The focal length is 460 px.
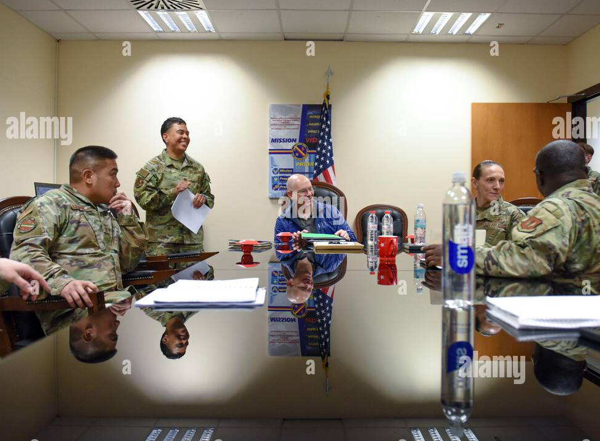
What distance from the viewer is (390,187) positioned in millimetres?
5293

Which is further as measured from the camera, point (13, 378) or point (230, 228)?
point (230, 228)

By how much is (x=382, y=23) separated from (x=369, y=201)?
6.13ft

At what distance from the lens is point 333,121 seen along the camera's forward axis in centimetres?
528

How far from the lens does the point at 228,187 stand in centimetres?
529

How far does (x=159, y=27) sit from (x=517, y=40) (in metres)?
3.93

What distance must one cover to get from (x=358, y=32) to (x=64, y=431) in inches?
204

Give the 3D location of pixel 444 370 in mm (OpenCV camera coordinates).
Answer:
(195, 203, 610)

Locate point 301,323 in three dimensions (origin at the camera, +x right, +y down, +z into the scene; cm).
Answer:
(0, 20, 89)

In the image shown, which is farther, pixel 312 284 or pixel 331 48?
pixel 331 48

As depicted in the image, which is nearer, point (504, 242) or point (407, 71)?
point (504, 242)

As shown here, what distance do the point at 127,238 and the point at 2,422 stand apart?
185 centimetres

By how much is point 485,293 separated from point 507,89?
4854 millimetres

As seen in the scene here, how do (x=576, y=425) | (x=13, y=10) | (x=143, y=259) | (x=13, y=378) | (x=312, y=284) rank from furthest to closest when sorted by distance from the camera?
1. (x=13, y=10)
2. (x=143, y=259)
3. (x=312, y=284)
4. (x=13, y=378)
5. (x=576, y=425)

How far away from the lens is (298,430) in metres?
0.44

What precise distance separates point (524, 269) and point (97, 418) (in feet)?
4.24

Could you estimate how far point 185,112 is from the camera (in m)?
5.31

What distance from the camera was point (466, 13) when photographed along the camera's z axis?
456 centimetres

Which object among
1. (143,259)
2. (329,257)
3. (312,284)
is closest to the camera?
(312,284)

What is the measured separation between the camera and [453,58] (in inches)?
209

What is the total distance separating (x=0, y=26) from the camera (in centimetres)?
448

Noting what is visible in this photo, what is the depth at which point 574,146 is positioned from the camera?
5.28 ft

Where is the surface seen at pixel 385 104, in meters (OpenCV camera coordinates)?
(0.98, -1.32, 5.29)
